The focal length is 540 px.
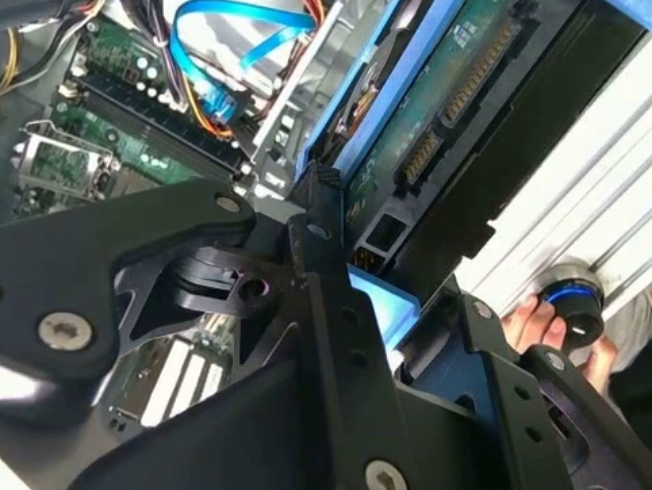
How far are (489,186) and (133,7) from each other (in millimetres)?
291

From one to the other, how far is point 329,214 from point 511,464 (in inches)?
2.77

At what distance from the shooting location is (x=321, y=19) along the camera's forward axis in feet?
1.044

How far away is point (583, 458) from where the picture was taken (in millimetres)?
102

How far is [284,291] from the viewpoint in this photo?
111 millimetres

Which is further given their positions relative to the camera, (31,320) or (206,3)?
(206,3)

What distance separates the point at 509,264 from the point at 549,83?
1.398 ft

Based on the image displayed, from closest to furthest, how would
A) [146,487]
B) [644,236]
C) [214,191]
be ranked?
[146,487], [214,191], [644,236]

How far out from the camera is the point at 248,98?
1.225 ft

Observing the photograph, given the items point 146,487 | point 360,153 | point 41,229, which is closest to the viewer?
point 146,487

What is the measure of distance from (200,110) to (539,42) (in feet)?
1.029

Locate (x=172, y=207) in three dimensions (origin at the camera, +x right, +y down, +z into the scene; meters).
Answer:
(-0.028, -0.007, 0.100)

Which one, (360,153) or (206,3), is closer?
(360,153)

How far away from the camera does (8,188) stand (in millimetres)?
462

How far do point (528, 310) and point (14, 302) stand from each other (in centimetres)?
48.7

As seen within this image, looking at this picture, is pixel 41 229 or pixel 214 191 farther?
pixel 214 191

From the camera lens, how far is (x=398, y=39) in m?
0.159

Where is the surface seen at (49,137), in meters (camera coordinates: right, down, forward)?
(-0.219, -0.085, 0.425)

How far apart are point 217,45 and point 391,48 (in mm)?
245

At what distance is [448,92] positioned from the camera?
11.5cm

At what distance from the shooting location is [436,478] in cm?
7.6

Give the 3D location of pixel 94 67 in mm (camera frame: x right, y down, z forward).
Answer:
(-177, -136, 411)

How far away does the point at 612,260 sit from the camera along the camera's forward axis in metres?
0.497
